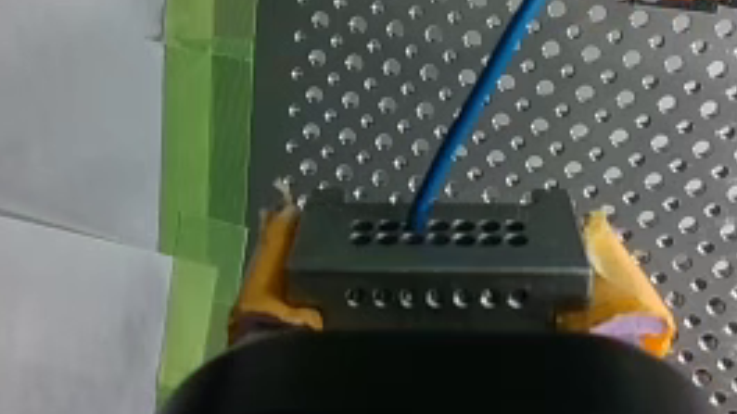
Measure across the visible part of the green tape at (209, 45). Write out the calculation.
Physical span ≈ 4.9 cm
Edges: (163, 130), (249, 134)
Span in pixels = √((249 - 163)² + (134 - 130)²) = 86 px
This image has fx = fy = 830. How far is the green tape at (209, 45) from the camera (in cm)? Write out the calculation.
Depth = focal length × physical span / span in pixels = 830 × 4.9 / 86 = 47.3 cm
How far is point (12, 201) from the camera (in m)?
0.489
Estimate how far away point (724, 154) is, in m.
0.415
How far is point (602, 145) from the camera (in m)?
0.424
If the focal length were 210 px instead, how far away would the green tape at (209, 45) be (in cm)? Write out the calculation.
Depth = focal length × physical span / span in pixels = 210 × 4.9 / 86 = 12.0 cm
